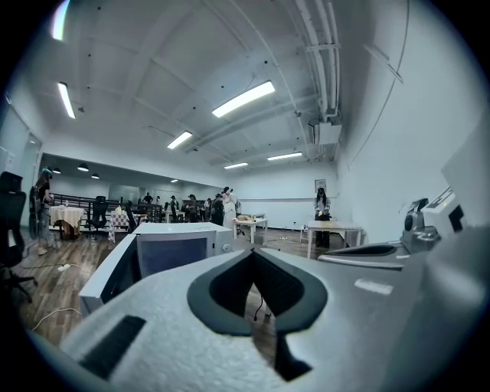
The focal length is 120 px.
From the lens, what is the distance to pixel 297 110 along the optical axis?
1.820 metres

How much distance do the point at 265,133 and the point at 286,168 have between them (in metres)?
2.234

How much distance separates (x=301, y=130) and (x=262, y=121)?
3.610 feet

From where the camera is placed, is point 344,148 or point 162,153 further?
point 162,153

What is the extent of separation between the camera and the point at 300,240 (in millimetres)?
3410

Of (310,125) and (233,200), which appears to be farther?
(233,200)

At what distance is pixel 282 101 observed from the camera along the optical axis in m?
2.260

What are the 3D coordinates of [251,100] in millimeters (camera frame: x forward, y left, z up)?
(1643, -54, 1589)

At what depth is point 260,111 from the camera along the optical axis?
8.717 ft

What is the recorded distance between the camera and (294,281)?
61 mm

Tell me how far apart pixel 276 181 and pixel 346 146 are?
326.4 cm

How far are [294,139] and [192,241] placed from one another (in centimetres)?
424.2

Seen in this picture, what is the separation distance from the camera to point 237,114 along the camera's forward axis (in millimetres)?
2824

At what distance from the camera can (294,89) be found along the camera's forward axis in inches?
73.13

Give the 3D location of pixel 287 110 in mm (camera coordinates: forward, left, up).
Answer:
(2410, -961, 2047)

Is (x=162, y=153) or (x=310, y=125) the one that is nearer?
(x=310, y=125)

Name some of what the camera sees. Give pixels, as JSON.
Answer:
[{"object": "microwave", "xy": [175, 251]}]

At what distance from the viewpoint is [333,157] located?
414.5 centimetres
